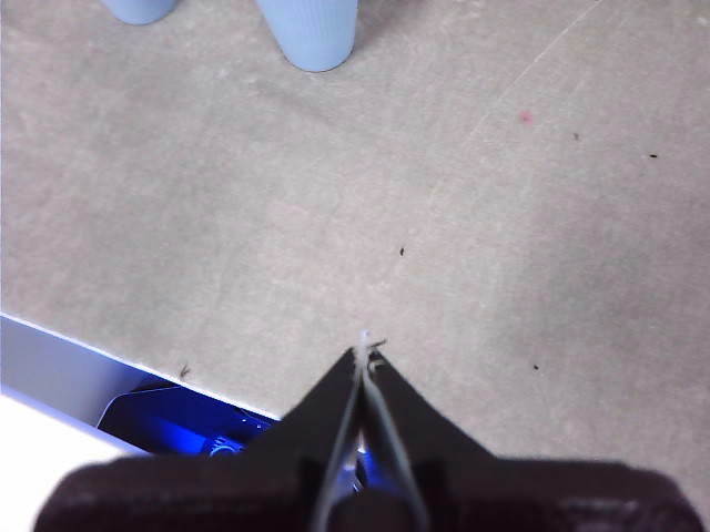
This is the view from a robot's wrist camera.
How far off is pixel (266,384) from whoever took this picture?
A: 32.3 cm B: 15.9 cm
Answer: A: 32.3 cm
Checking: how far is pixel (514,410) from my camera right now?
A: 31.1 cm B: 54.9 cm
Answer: A: 31.1 cm
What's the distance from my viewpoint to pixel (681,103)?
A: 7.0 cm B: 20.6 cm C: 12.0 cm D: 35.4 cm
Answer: D: 35.4 cm
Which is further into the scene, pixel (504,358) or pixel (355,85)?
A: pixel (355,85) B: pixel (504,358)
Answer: A: pixel (355,85)
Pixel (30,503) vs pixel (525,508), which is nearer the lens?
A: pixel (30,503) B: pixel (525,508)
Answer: B: pixel (525,508)
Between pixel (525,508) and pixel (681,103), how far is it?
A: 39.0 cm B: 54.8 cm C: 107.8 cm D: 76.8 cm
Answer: A: 39.0 cm
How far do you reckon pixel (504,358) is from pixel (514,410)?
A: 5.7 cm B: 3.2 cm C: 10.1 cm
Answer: B: 3.2 cm
